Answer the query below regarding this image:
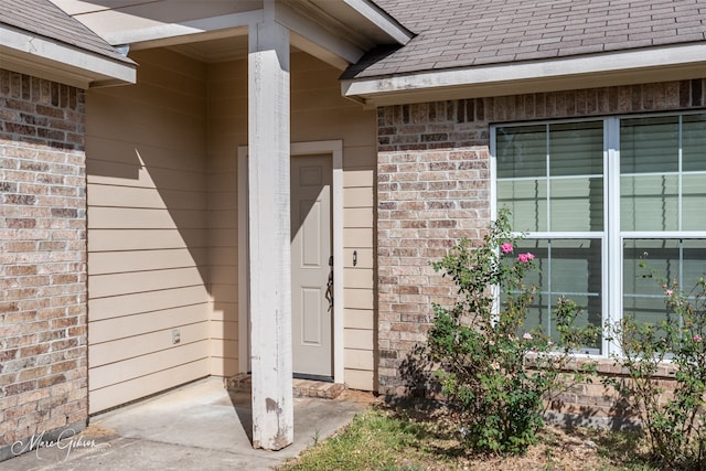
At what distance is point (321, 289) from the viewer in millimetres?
6371

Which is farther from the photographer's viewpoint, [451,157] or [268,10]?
[451,157]

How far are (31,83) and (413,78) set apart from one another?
285 cm

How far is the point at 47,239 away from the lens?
190 inches

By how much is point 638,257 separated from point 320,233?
112 inches

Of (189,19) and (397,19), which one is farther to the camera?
(397,19)

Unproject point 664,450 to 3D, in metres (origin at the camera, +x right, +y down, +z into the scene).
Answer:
(1.95, 1.35, 4.09)

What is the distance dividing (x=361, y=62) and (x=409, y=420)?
9.98 ft

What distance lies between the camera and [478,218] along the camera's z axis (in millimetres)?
5402

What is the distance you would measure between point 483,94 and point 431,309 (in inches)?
72.1

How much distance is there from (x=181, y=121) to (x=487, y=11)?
10.1 ft

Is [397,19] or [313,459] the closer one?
[313,459]

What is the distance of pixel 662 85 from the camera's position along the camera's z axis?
4.82 m

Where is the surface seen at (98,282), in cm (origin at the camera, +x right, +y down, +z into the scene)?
(-210, 39, 541)

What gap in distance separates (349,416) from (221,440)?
3.59ft

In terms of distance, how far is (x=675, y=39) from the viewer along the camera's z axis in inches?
176

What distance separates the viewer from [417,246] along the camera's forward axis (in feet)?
18.4

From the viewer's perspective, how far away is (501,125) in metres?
5.37

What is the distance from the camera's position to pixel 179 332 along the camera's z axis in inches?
249

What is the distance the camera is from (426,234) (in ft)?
18.3

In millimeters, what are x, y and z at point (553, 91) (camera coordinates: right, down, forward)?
(1558, -1124, 5094)
